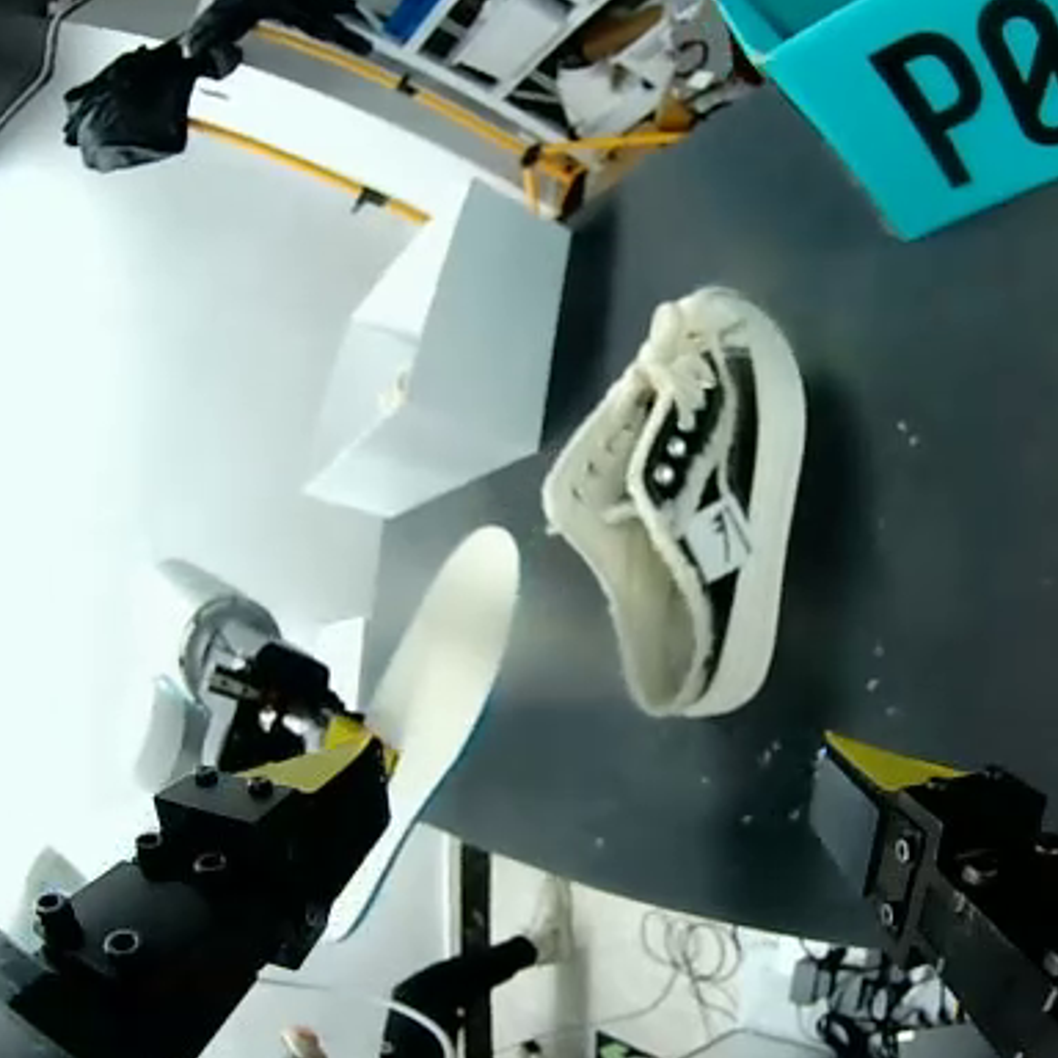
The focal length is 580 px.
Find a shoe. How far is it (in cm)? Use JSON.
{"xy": [687, 497], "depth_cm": 28.4}
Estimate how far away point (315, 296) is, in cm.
155.2
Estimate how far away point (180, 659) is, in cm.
32.9
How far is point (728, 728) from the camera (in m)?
0.316
